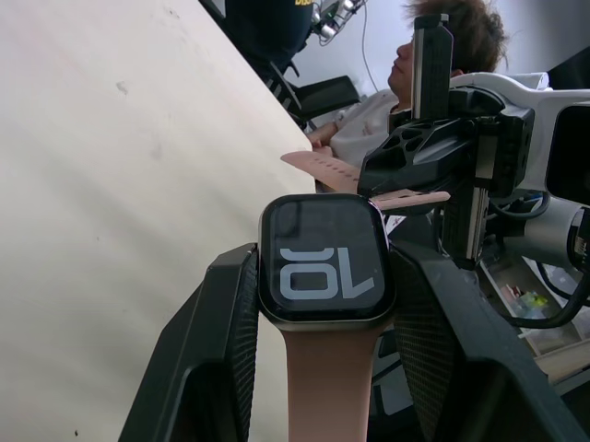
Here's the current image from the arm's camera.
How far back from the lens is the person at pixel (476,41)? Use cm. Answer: approximately 85 centimeters
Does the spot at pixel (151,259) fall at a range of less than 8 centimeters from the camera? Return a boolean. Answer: false
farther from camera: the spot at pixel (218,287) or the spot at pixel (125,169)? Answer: the spot at pixel (125,169)
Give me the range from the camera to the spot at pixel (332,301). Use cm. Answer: approximately 9 centimeters
